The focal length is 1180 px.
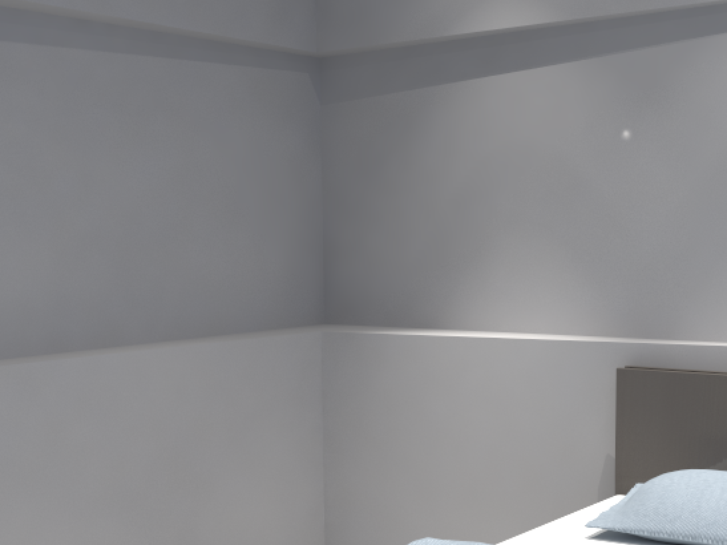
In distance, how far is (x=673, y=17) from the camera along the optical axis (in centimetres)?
387

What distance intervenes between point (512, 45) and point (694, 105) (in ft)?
2.46

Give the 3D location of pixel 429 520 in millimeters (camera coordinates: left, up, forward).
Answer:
(-244, -906, 4313)

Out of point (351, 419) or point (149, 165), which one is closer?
point (149, 165)

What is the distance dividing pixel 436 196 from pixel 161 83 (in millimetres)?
1110

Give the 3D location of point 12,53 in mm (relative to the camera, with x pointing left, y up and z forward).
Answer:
(1099, 686, 3737)

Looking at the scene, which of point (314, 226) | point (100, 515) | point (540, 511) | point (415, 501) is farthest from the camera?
point (314, 226)

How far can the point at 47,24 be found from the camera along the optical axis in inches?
151

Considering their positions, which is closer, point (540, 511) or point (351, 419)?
point (540, 511)

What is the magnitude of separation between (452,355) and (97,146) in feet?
4.70

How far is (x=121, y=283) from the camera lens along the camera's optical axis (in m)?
4.08

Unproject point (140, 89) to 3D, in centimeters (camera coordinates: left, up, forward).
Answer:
(78, 64, 413)

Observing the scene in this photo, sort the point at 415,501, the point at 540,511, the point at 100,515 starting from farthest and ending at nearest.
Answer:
the point at 415,501, the point at 540,511, the point at 100,515

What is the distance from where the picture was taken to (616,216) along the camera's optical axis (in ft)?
13.2

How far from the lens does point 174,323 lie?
427cm

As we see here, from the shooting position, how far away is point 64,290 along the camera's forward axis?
3899 mm

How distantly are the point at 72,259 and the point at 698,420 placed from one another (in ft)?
6.83

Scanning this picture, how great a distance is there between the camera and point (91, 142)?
13.0ft

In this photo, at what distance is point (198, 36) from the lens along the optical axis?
431cm

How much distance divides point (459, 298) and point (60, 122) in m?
1.58

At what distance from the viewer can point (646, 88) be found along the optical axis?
3.95m

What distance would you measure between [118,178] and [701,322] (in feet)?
6.63

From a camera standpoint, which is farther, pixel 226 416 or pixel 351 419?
pixel 351 419
